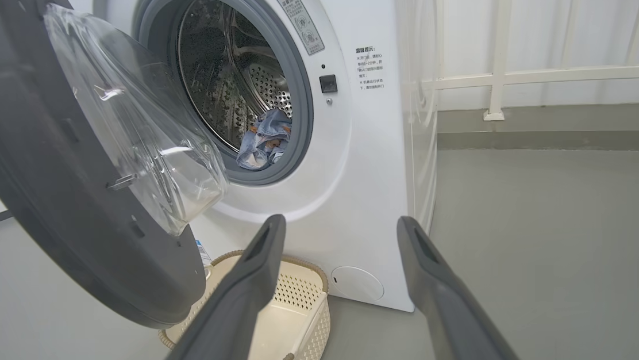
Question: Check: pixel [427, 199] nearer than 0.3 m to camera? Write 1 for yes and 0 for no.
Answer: 0

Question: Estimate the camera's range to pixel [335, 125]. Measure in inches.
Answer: roughly 14.9 in

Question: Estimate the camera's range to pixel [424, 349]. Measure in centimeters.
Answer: roughly 46.4 cm

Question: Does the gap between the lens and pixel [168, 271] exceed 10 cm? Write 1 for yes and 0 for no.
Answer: 1

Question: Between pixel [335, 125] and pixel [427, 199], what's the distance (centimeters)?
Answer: roughly 29.8 cm

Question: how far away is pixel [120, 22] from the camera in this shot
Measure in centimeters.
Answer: roughly 40.6 cm

